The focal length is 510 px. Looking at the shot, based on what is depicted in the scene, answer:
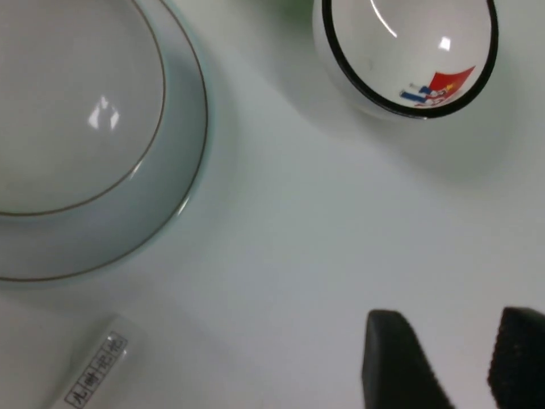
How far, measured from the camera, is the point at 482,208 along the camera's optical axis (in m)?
0.361

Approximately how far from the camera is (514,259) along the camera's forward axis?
36.5 cm

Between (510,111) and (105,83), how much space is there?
0.917 ft

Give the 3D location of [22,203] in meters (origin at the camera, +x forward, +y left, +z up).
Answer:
(0.262, 0.127, 0.000)

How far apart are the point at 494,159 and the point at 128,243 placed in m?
0.258

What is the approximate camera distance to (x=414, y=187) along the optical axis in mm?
346

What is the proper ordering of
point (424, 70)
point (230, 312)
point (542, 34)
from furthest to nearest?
point (542, 34), point (424, 70), point (230, 312)

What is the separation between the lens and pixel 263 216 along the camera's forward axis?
0.311m

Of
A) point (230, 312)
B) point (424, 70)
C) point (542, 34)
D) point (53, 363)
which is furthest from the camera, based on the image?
point (542, 34)

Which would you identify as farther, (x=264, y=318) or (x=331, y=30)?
(x=264, y=318)

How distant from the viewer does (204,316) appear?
0.294m

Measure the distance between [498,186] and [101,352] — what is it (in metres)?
0.283

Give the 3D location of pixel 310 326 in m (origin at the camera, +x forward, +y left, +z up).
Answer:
(0.313, -0.023, -0.074)

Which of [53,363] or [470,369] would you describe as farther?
[470,369]

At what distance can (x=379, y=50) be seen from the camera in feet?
1.095

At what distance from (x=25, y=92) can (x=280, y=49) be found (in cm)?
15.0

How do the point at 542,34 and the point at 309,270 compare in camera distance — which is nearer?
the point at 309,270

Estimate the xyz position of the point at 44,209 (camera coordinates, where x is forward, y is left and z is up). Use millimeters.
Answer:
(265, 118, -3)

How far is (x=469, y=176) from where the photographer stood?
361 mm

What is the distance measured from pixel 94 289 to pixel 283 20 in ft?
0.652

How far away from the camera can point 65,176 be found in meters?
0.272

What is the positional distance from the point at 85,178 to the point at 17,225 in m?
0.041

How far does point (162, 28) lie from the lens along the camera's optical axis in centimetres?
28.7
